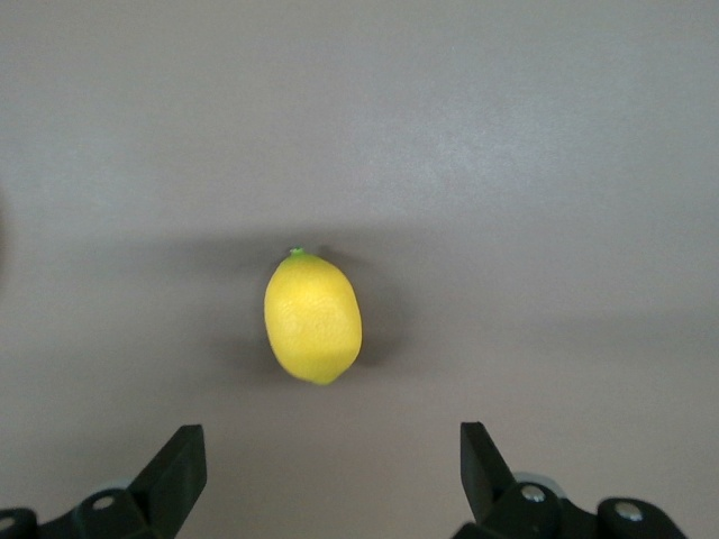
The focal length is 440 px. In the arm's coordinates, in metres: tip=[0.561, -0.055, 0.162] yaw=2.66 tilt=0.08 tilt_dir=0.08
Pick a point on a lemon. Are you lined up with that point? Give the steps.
Lemon: pixel (312, 322)
Where the gripper would land: (355, 336)
Offset right in the picture ≈ -0.026 m
Offset up in the picture ≈ 0.013 m
Picture right, in the arm's axes = (cos(yaw), sin(yaw)) = (cos(2.66), sin(2.66)) = (-0.886, 0.463)
Picture up, in the arm's axes = (-sin(yaw), cos(yaw)) = (-0.463, -0.886)
Move = offset right × picture right + offset up × picture up = -0.026 × (-0.886, 0.463) + 0.013 × (-0.463, -0.886) = (0.017, -0.024) m
Target = tip + move = (0.561, -0.055) + (0.017, -0.024) = (0.578, -0.079) m
Distance to move = √(0.017² + (-0.024)²) = 0.029 m
Lined up (within 0.02 m)? 0.029 ≥ 0.02, so no
